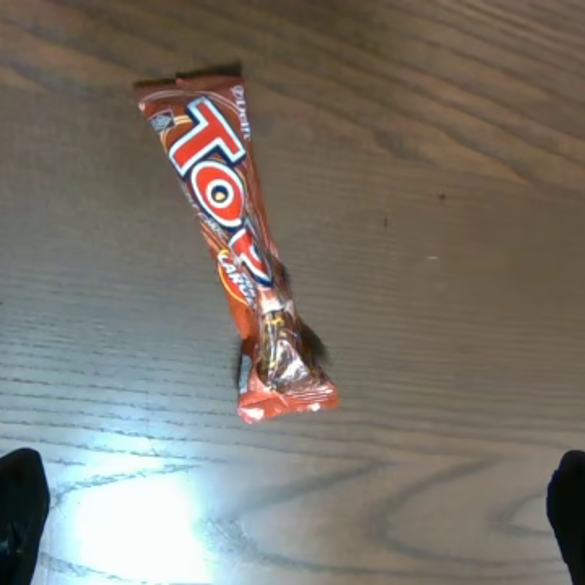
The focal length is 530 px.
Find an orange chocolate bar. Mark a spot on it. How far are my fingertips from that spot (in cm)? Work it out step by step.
Where the fingertips would meet: at (291, 480), depth ≈ 9.5 cm
Orange chocolate bar: at (244, 267), depth ≈ 24.6 cm
Ahead = object depth - fingertip depth = 24.6 - 9.5 = 15.1 cm
Right of the fingertips ≈ -2.4 cm
Down from the fingertips ≈ -4.6 cm
Distance = √(ahead² + right² + down²) = √(15.1² + (-2.4)² + (-4.6)²) = 16.0 cm
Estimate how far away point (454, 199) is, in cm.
30.7
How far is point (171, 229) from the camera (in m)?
0.263
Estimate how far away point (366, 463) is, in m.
0.320
